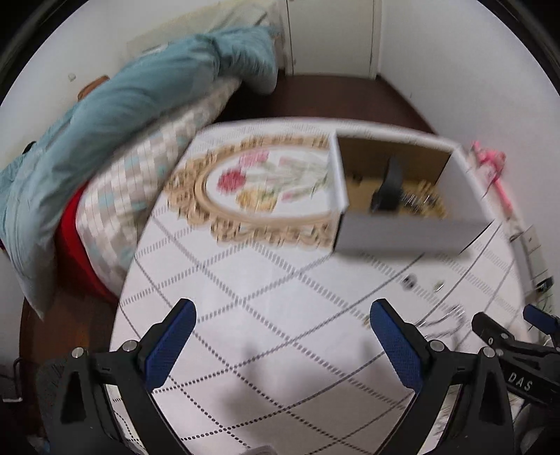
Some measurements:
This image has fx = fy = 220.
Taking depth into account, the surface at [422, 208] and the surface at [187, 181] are 33.7cm apart.
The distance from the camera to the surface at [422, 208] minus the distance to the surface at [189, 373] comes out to 7.0cm.
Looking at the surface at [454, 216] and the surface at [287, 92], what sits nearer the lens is the surface at [454, 216].
